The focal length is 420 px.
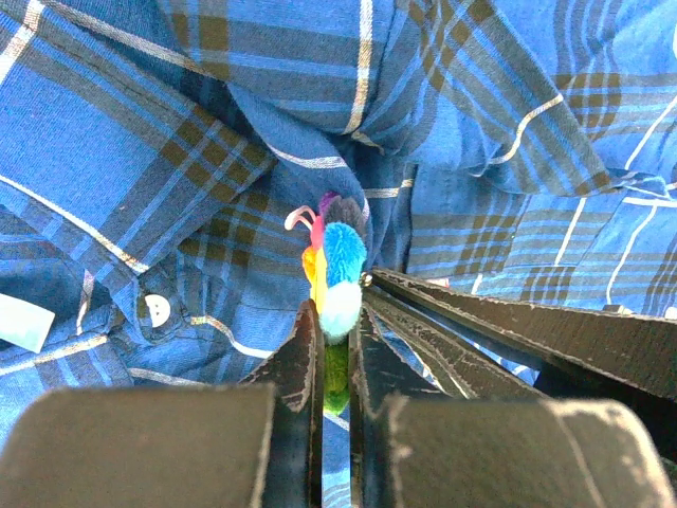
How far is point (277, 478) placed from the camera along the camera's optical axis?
1.61 inches

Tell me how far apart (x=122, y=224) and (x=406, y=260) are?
4.71 inches

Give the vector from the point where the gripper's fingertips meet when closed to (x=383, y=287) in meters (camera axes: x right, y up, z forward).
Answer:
(0.016, 0.007, 0.001)

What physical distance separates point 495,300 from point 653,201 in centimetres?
17.9

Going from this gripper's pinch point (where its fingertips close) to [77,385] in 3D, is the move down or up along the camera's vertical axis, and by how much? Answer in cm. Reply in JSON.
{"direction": "down", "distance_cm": 2.5}

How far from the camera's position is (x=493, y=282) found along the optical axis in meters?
0.224

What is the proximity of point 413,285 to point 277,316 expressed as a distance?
2.46 inches

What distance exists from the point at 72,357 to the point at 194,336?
0.042 metres

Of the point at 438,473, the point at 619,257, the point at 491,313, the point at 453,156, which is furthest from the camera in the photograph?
the point at 619,257

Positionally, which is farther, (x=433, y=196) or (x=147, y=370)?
(x=433, y=196)

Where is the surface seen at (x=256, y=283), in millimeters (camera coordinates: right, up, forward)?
(-35, -11, 166)

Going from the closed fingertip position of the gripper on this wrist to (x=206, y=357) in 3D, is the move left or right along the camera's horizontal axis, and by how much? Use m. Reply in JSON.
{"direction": "left", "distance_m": 0.056}

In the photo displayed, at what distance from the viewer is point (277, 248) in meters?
0.162

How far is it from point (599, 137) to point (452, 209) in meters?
0.077

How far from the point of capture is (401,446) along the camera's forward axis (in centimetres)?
3.2

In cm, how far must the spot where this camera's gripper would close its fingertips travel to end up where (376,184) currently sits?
4.9

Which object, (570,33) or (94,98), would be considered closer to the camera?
(94,98)

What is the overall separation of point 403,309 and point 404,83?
7.2cm

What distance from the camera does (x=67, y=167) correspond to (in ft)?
0.384

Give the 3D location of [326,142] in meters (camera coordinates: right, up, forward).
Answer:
(-0.005, 0.034, 0.124)

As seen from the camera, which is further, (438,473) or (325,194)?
(325,194)

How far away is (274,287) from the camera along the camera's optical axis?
16.9 centimetres

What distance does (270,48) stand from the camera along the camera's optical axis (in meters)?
0.099

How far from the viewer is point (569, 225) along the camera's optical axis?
0.227 m

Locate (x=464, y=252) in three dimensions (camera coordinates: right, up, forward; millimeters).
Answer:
(60, 2, 206)

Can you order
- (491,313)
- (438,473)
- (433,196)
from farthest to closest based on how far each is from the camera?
(433,196) > (491,313) > (438,473)

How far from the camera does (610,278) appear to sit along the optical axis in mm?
271
